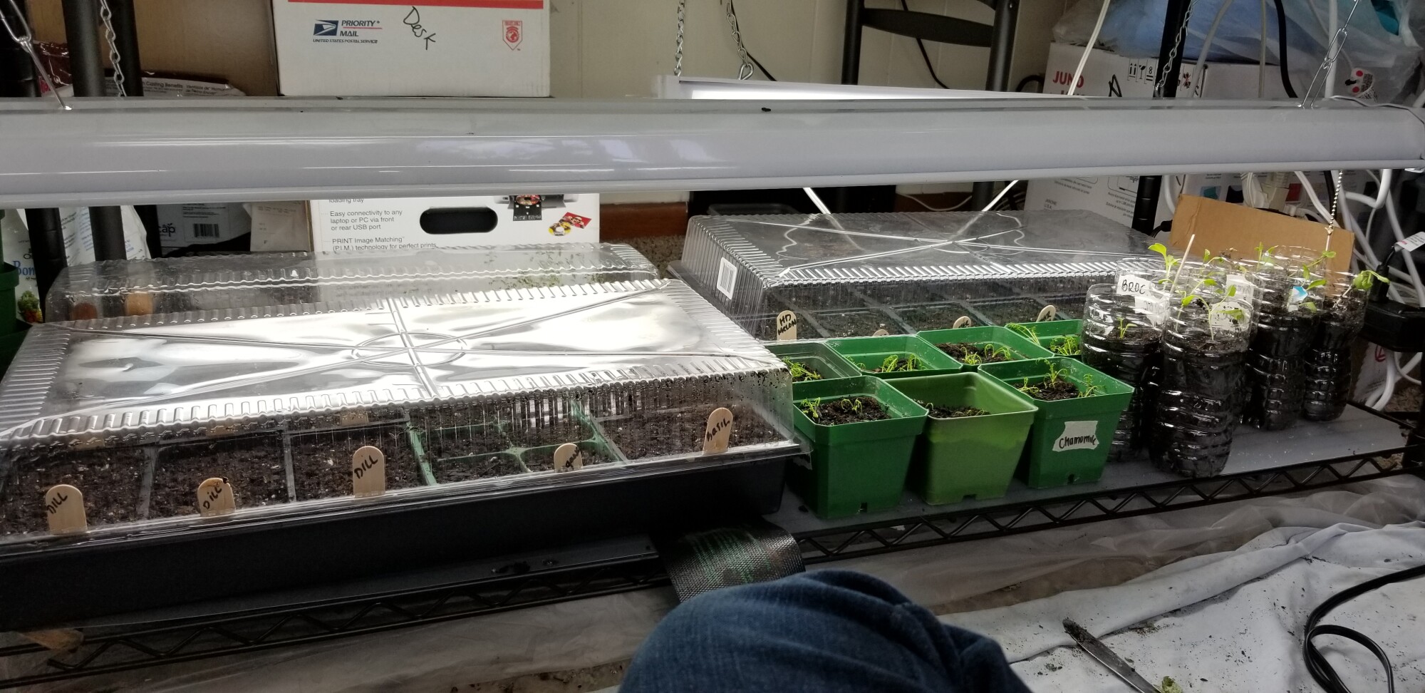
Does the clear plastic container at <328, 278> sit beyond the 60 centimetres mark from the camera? yes
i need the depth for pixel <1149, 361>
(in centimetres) ~109.3 centimetres
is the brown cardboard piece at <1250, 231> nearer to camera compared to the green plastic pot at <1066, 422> no
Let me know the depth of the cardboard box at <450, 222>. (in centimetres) ~158.9 centimetres
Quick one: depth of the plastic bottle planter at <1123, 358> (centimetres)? ~108.9 centimetres
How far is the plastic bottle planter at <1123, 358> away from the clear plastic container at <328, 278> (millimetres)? ~681 millimetres
